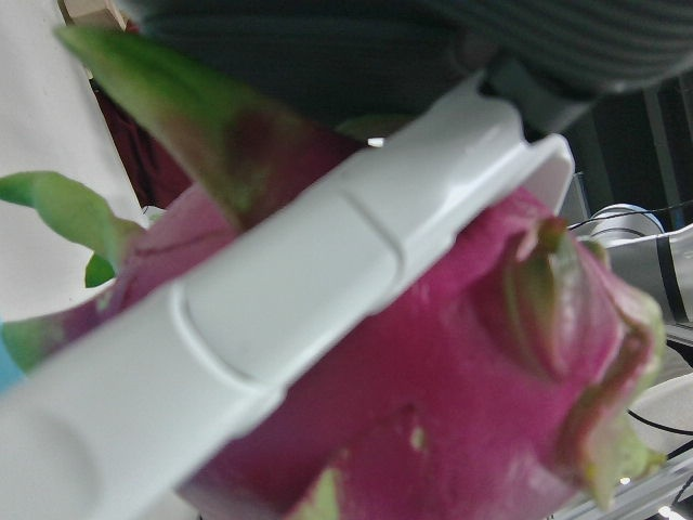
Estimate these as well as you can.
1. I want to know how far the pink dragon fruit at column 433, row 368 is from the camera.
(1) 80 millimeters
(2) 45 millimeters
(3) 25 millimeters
1
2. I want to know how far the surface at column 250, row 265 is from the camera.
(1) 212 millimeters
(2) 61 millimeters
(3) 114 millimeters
2
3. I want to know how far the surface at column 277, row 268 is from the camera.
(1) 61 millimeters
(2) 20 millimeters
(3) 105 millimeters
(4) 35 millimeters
1
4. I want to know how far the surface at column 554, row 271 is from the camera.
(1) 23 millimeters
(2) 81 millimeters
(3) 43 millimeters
2
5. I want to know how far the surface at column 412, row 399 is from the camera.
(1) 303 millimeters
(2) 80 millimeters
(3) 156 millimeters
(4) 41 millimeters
2
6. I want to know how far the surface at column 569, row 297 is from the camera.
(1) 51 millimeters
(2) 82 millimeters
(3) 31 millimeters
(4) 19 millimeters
2
